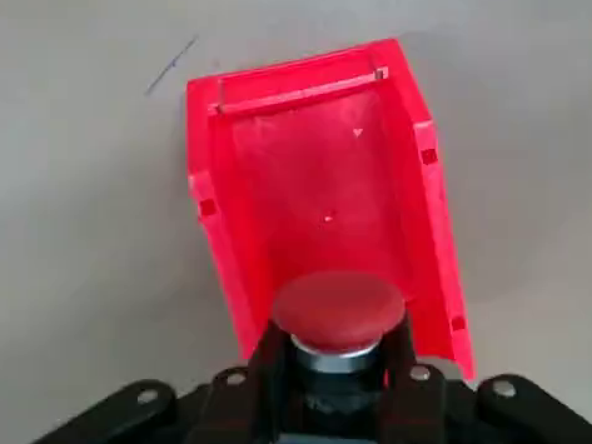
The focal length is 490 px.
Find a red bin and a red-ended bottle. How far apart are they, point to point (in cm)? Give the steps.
Red bin: pixel (324, 184), depth: about 27.4 cm
Red-ended bottle: pixel (339, 313), depth: about 13.1 cm
Gap across the image: about 3.3 cm
Depth gap = 27.4 - 13.1 = 14.3 cm
Straight-line distance = sqrt(gap across the image^2 + depth gap^2) = sqrt(3.3^2 + 14.3^2) = 14.7 cm
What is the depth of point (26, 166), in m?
0.265
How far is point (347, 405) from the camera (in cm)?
11.8
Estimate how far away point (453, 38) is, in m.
0.278
